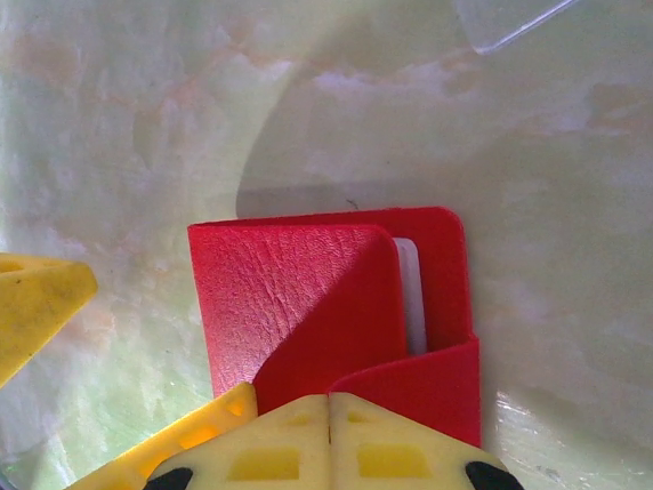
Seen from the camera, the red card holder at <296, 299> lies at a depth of 11.3 centimetres.
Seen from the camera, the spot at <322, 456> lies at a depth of 6.6 centimetres.
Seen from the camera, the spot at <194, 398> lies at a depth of 17.0 centimetres.
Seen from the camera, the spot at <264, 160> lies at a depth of 13.0 centimetres.
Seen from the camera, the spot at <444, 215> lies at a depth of 9.9 centimetres.
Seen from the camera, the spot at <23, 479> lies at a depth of 29.4 centimetres.
